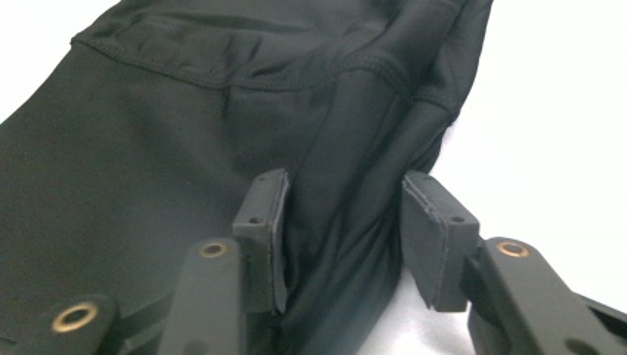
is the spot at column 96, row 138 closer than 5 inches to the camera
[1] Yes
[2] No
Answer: 2
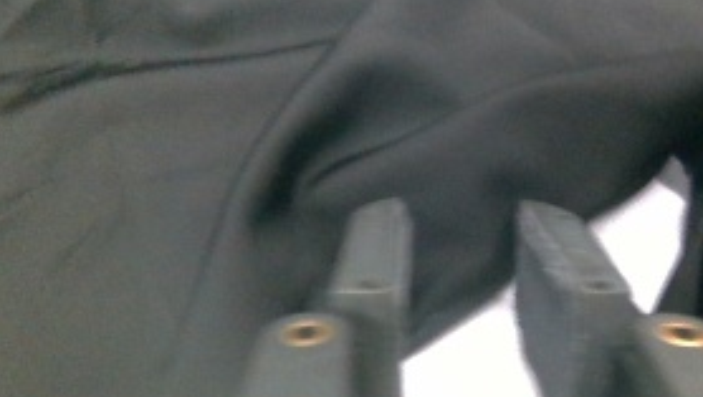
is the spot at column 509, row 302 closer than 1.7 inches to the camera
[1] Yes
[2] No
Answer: 2
